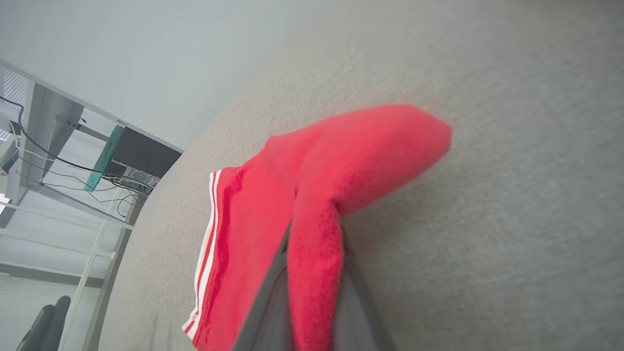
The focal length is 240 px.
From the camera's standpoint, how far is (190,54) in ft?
2.069

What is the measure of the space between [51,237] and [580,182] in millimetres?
2054

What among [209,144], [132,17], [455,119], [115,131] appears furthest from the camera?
[115,131]

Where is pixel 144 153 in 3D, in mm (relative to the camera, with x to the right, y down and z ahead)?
(-829, -105, 1180)

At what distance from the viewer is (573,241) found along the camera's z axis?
0.268ft

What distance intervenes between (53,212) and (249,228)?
1882 millimetres

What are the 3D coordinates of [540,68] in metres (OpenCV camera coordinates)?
(0.108, -0.050, 0.108)

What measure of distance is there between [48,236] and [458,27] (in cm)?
203.2

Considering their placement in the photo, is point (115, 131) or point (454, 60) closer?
point (454, 60)

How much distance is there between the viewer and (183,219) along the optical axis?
353 mm

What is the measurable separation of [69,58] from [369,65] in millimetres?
793

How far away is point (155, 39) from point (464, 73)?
71.8 cm

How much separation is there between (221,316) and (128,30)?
70.1cm

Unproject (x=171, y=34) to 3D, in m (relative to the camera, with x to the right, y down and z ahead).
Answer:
(-0.349, -0.351, 0.586)

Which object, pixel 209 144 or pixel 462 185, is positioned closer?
pixel 462 185

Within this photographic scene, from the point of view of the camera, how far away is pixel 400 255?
12.1 centimetres

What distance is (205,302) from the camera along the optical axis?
207 millimetres

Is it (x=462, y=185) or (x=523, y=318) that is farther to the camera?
(x=462, y=185)

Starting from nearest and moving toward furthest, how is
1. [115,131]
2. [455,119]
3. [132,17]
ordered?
[455,119], [132,17], [115,131]

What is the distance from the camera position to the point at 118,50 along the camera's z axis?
1.934ft

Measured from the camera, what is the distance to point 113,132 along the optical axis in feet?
3.622

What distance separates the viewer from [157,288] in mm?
335

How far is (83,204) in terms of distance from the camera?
3.691 ft
